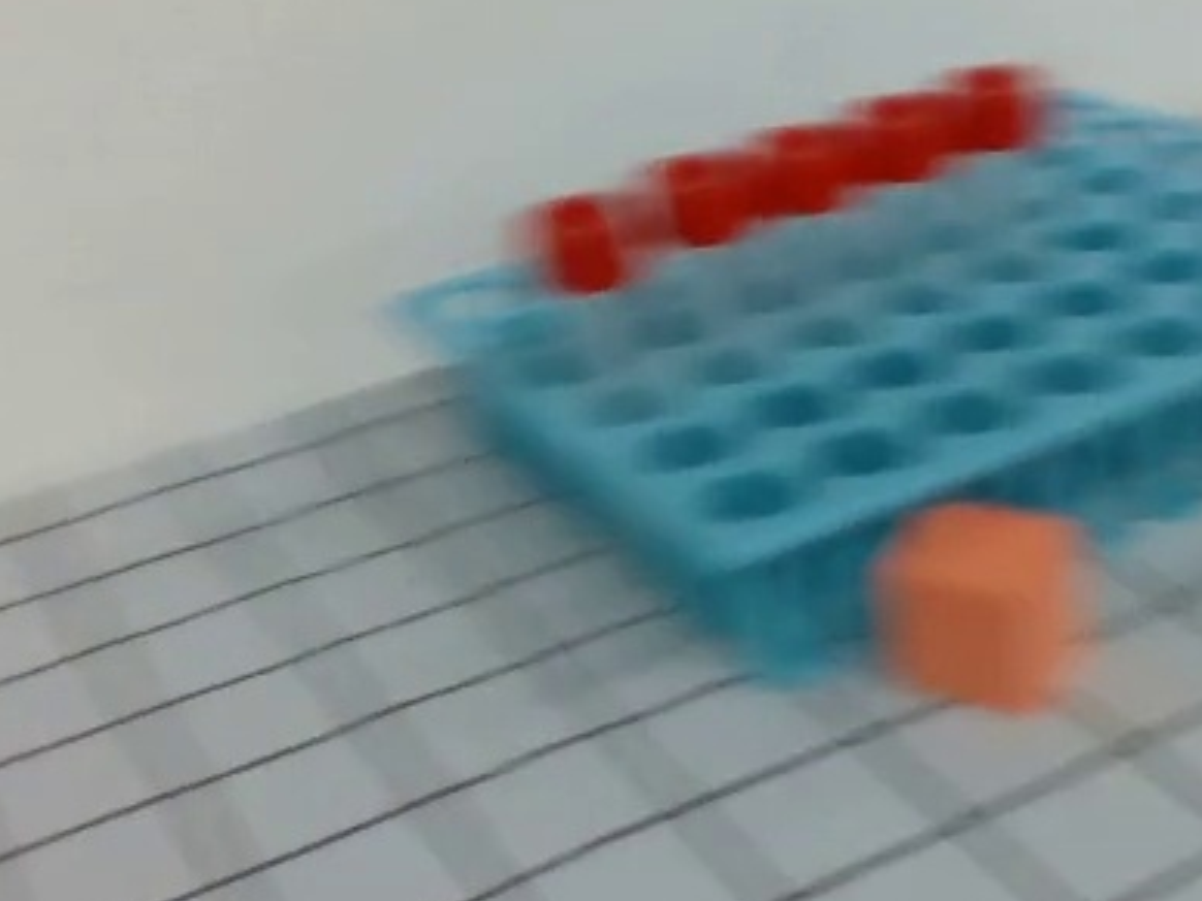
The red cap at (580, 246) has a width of 2 centimeters.
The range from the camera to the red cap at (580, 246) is 49 centimeters.
